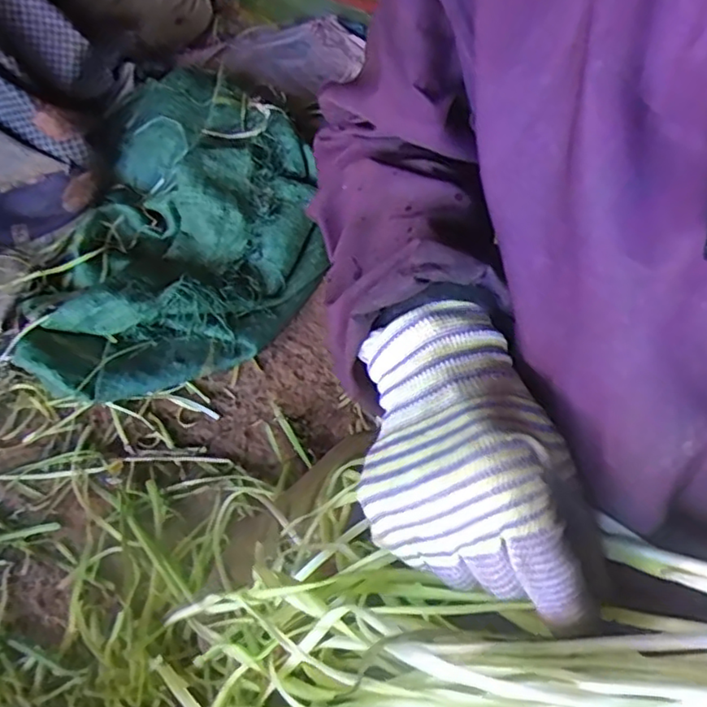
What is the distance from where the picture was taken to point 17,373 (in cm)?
76.2

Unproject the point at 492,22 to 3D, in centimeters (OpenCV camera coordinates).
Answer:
(5.1, -12.1, 23.4)

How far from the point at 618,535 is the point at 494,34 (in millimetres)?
205

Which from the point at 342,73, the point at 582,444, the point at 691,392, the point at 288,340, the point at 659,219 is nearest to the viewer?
the point at 659,219

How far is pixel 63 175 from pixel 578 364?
2.642 ft

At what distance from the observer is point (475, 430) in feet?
0.801

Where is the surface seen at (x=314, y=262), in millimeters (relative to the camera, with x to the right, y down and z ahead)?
(-49, -117, 819)

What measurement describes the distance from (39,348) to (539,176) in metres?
0.640

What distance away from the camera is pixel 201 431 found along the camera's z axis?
0.712 m

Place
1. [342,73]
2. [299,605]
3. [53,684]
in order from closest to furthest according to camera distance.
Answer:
[299,605]
[53,684]
[342,73]

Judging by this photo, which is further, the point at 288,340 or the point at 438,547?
the point at 288,340

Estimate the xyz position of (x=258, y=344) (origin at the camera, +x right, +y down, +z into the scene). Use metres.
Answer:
(-0.111, -0.010, 0.752)

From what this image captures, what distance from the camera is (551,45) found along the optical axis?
0.227 meters

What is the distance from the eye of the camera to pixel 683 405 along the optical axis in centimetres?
23.7

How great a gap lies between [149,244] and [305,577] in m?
0.593

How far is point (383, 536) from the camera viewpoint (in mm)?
274

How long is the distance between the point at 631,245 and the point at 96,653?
0.565 metres

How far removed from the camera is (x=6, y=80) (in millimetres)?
827

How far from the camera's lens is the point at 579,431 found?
0.264 metres

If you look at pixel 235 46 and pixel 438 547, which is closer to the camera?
pixel 438 547

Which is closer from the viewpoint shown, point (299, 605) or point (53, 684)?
point (299, 605)

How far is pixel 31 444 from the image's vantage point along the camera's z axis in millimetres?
717

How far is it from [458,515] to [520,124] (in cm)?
15.2
